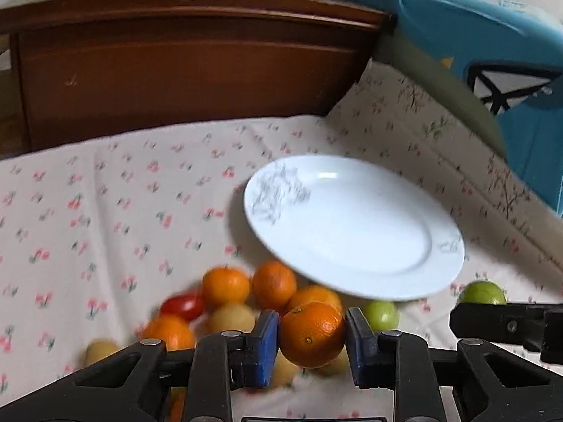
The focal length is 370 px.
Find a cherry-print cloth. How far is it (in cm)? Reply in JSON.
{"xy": [48, 252], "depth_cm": 23.4}
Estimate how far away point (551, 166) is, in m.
0.29
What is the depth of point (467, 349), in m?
0.09
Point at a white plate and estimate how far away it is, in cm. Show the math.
Pixel: (351, 225)
Opposite edges: (247, 186), (461, 267)
Apparent size = sqrt((461 - 247)**2 + (267 - 186)**2) = 229 px
Actual size ~ 20.2 cm
Distance from the camera = focal length * actual size / apparent size = 370 * 20.2 / 229 = 32.6 cm
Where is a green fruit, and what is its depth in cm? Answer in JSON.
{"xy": [381, 314], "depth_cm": 24.0}
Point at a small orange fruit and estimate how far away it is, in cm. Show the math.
Pixel: (274, 283)
Opposite edges: (259, 306), (286, 266)
Apparent size = sqrt((286 - 259)**2 + (306 - 266)**2) = 48 px
Actual size ~ 3.2 cm
Distance from the camera = focal length * actual size / apparent size = 370 * 3.2 / 48 = 24.7 cm
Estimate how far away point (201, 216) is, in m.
0.31
